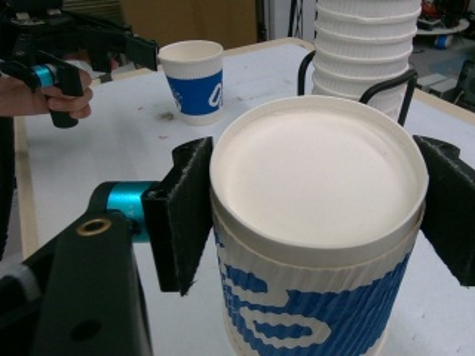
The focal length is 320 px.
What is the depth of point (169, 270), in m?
0.08
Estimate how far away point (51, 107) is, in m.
0.32
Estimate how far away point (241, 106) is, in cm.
48.1
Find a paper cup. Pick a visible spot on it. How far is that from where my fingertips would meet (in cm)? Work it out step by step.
Where the fingertips would meet: pixel (311, 196), depth ≈ 11.2 cm
Paper cup: pixel (319, 180), depth ≈ 8.8 cm
Forward = object depth - fingertip depth = 8.8 - 11.2 = -2.4 cm
Right of the fingertips ≈ 0.0 cm
Down from the fingertips ≈ -0.6 cm
Total distance = sqrt(forward^2 + right^2 + down^2) = sqrt((-2.4)^2 + 0.0^2 + (-0.6)^2) = 2.5 cm
